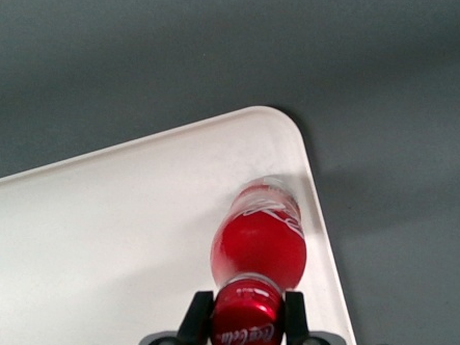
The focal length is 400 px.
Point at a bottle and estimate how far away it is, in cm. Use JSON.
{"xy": [258, 249], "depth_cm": 18.9}
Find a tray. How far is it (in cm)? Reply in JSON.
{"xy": [63, 257], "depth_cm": 33.1}
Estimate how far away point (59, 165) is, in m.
0.319
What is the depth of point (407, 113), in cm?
30.7
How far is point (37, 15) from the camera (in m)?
0.302
